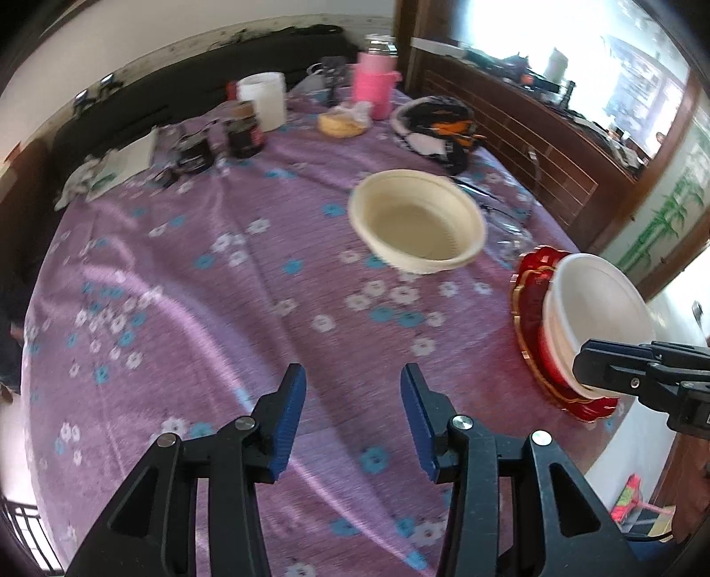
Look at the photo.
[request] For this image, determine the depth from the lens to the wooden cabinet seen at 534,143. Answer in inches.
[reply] 27.2 inches
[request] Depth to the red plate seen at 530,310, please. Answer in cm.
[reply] 25.7 centimetres
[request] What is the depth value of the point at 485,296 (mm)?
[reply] 275 millimetres
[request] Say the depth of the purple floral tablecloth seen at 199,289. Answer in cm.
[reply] 25.5 centimetres
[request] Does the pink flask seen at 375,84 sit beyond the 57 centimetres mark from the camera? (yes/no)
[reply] no
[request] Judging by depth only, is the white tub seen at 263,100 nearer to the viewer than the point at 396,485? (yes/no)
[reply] no
